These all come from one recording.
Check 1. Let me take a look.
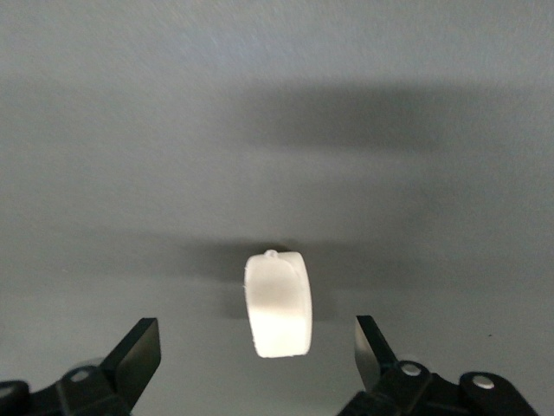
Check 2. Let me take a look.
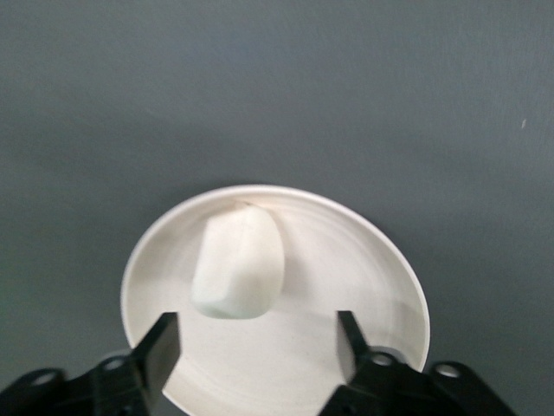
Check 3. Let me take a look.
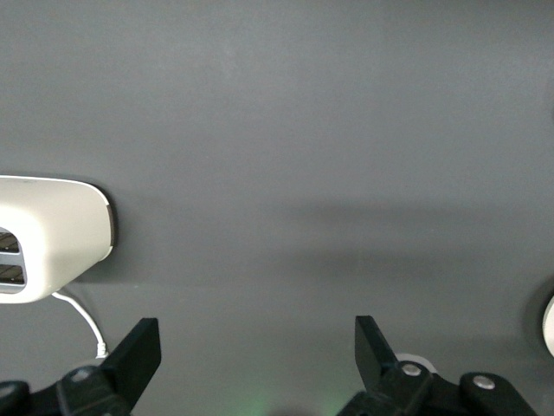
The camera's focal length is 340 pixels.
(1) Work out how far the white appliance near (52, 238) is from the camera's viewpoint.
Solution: Approx. 0.401 m.
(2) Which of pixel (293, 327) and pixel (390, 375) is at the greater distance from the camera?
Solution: Pixel (293, 327).
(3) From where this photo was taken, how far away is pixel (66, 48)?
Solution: Approx. 0.476 m.
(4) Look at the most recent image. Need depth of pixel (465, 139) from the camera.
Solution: Approx. 0.486 m.
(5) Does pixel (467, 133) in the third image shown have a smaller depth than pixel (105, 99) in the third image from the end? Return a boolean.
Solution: False
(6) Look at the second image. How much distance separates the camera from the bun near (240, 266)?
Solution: Approx. 0.183 m.
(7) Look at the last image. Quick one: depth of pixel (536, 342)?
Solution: Approx. 0.571 m.
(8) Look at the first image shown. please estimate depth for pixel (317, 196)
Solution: Approx. 0.197 m.
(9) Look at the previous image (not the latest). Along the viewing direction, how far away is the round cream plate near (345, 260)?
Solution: Approx. 0.214 m.
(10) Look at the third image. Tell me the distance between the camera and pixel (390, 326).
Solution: Approx. 0.574 m.
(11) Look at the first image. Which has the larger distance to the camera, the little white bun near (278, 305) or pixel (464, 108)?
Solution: The little white bun near (278, 305).
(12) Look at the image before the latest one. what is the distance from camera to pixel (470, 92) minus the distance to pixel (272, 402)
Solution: Approx. -0.073 m.
